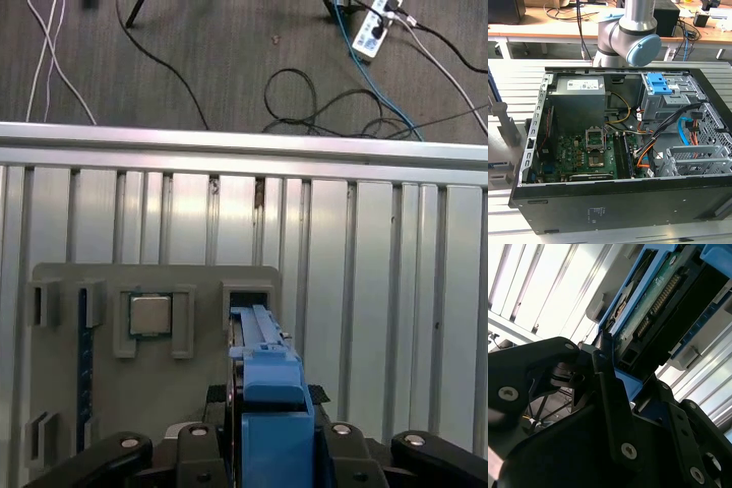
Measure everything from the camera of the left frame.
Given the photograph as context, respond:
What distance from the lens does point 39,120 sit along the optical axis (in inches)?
46.79

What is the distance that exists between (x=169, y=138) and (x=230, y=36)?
1012 millimetres

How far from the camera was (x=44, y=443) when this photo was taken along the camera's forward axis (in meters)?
0.308

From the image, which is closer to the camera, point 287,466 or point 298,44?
point 287,466

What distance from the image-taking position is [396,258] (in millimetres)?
356

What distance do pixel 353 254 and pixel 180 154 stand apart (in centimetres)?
17.3

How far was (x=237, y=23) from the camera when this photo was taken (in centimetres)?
121.2

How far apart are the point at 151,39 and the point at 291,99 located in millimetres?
457

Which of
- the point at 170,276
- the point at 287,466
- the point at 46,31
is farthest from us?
the point at 46,31

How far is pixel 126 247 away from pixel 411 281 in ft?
0.814

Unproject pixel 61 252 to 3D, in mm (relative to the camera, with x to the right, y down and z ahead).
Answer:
(-157, 7, 342)

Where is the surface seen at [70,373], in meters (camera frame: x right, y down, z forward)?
(-0.144, 0.108, 0.330)

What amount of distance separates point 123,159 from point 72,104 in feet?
3.277

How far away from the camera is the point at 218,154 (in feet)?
1.158

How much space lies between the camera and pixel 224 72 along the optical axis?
3.965 feet

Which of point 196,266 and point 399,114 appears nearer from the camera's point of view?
point 196,266

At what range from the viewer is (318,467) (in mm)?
113

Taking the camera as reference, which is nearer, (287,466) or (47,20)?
(287,466)

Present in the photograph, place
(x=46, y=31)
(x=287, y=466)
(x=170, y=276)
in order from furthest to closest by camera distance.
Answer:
(x=46, y=31), (x=170, y=276), (x=287, y=466)

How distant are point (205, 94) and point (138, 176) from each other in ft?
3.091

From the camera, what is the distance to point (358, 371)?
348 mm

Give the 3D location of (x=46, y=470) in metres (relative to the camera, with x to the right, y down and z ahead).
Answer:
(-0.158, 0.181, 0.314)

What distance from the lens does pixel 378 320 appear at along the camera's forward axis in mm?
351
